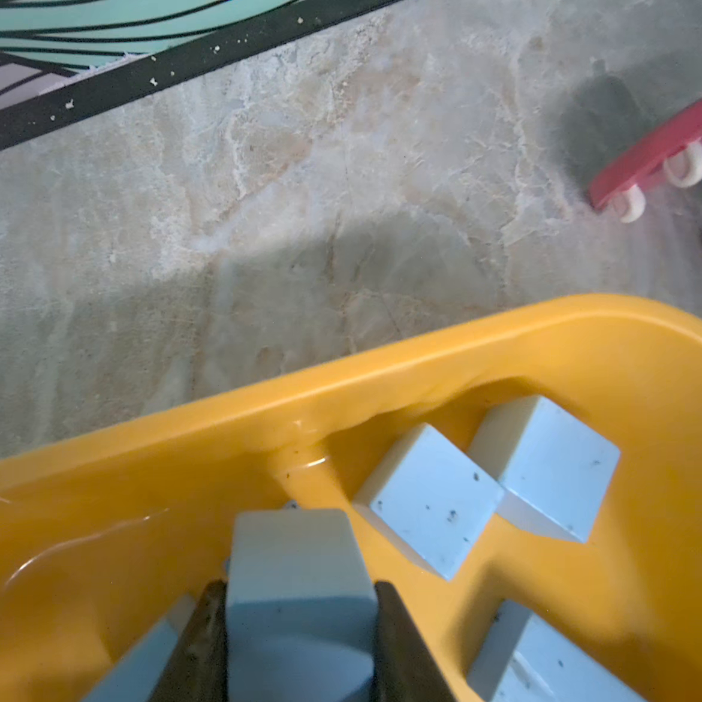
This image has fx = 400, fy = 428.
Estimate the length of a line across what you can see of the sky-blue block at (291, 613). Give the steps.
Physical size ≈ 3.1 cm
Edge pixels: (225, 613), (377, 613)
Size in pixels = 377 - 225 = 152 px
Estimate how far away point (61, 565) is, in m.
0.132
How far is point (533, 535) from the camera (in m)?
0.144
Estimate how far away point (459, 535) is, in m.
0.115
